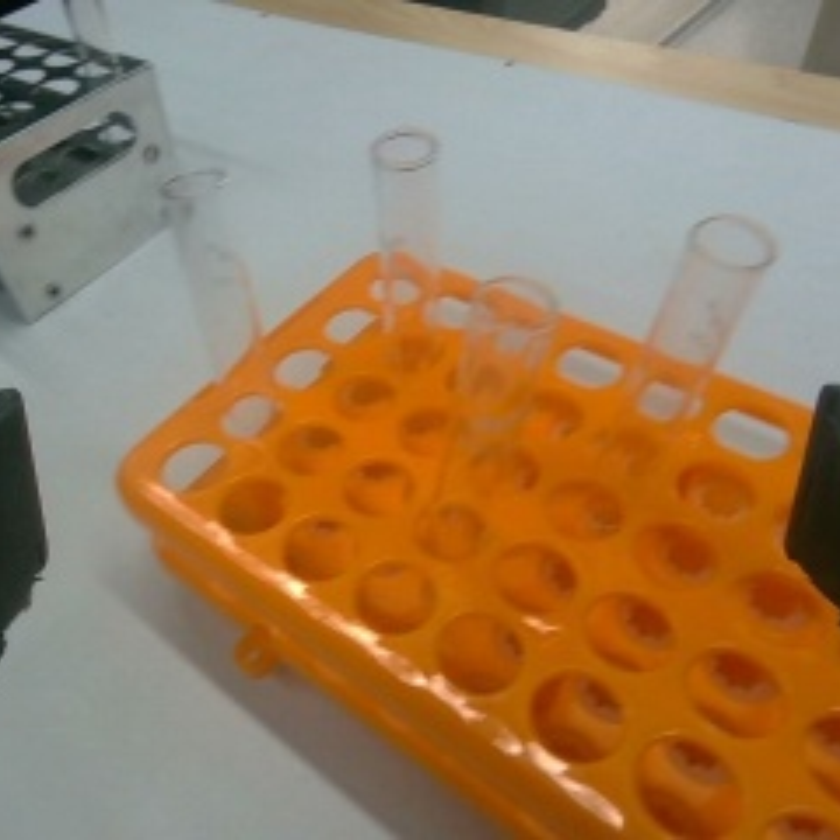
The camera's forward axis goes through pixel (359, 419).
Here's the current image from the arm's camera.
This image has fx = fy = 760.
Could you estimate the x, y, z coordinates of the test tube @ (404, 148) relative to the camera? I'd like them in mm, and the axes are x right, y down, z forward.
(10, -61, 172)
